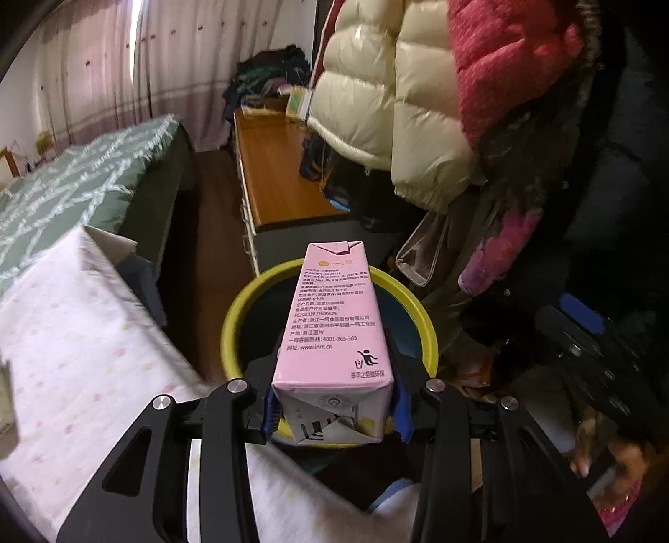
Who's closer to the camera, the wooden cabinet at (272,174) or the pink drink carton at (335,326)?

The pink drink carton is closer.

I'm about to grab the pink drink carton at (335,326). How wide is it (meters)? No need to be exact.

Around 0.04 m across.

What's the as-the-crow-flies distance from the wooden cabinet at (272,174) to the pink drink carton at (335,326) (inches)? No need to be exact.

Around 31 in.

